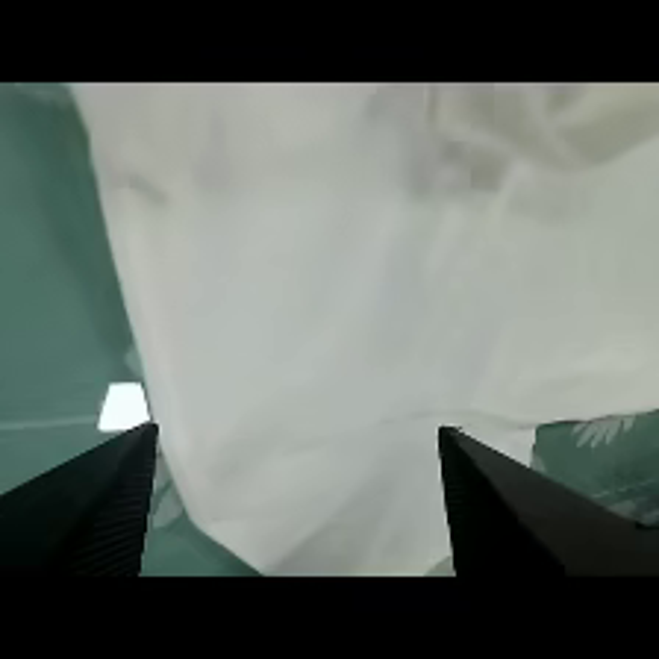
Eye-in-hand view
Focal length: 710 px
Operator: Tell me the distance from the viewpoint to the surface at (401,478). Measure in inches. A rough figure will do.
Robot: approx. 15 inches
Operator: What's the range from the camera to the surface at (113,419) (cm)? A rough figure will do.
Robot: approx. 26 centimetres
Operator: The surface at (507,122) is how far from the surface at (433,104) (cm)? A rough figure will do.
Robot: approx. 4 centimetres
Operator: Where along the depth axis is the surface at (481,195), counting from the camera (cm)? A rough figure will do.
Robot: approx. 31 centimetres
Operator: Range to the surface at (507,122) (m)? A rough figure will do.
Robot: approx. 0.30 metres
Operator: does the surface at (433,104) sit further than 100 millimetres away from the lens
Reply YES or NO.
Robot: YES
